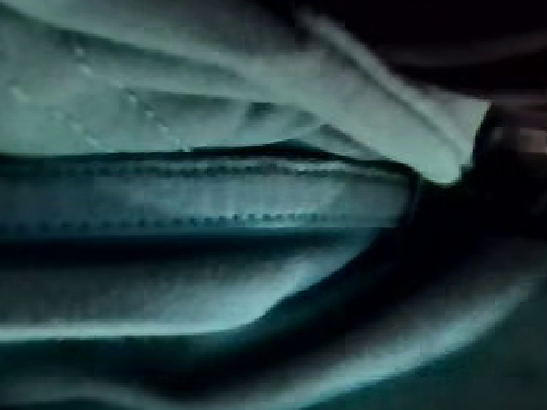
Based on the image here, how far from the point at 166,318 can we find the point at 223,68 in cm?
3.5

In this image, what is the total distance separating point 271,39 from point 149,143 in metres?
0.021

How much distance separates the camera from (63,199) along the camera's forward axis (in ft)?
0.207

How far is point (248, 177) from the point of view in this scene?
71mm

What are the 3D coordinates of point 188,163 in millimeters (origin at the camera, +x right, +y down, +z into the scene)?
(-12, -6, 68)

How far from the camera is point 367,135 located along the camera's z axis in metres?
0.068

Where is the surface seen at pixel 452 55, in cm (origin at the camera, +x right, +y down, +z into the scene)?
(2.4, -2.0, 6.3)

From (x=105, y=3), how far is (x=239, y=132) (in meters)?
0.024

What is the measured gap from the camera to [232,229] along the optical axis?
0.233 ft

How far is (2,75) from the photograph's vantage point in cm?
5.2

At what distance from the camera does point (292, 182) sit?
7.3 cm

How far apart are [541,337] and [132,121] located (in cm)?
8.6

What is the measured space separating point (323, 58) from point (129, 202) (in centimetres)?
3.3

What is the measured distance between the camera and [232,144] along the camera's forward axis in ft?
0.225

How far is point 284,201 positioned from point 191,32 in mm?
30

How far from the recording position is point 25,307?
0.062 meters

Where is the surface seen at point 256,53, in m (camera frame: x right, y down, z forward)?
(-0.002, -0.018, 0.055)

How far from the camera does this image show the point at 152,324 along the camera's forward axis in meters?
0.067
